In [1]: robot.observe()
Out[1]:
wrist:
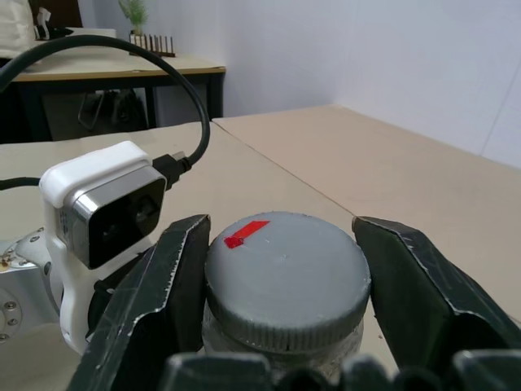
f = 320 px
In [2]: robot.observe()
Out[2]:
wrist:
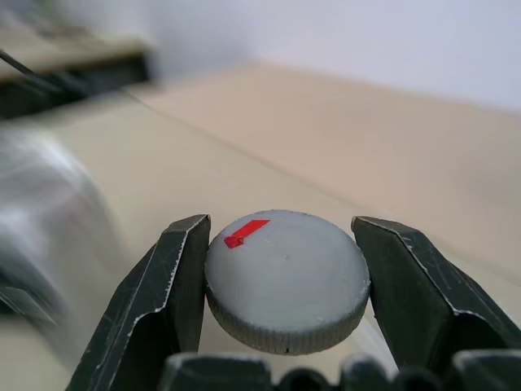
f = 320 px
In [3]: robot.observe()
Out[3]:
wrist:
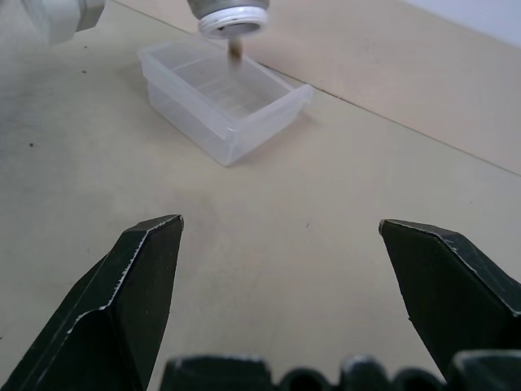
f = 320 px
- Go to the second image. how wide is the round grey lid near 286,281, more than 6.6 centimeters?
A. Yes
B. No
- B
